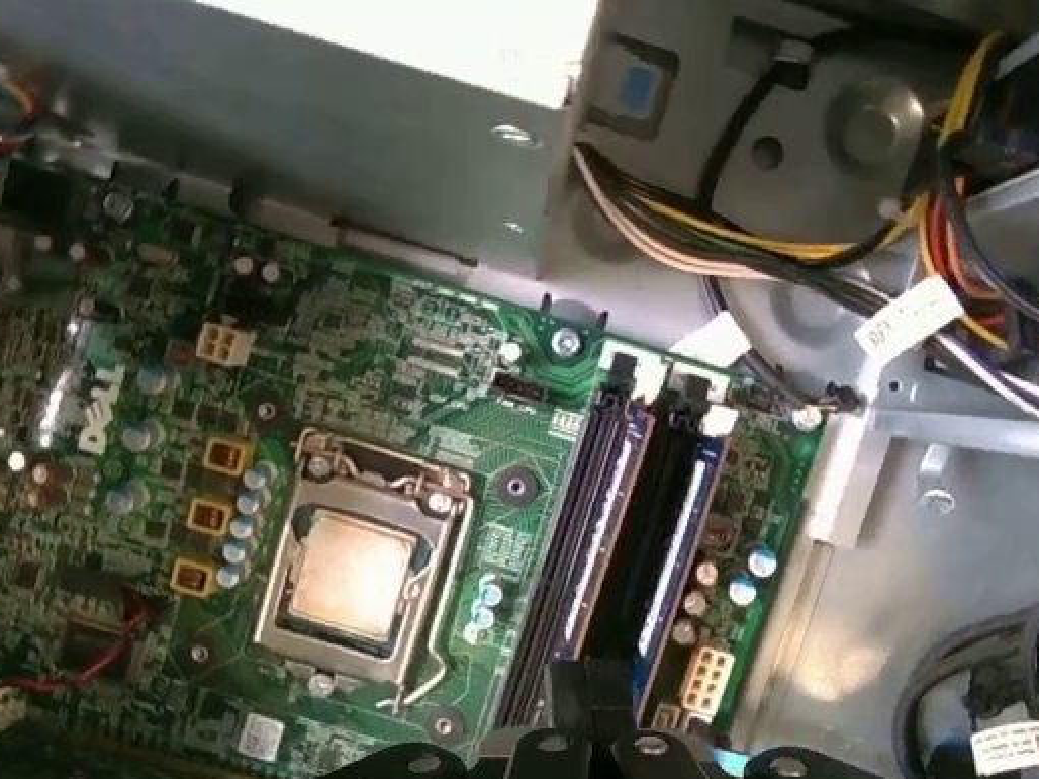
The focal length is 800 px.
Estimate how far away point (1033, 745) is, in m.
0.211
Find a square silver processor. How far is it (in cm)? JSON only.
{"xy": [379, 523], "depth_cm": 22.8}
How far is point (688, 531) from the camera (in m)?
0.207
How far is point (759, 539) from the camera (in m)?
0.233
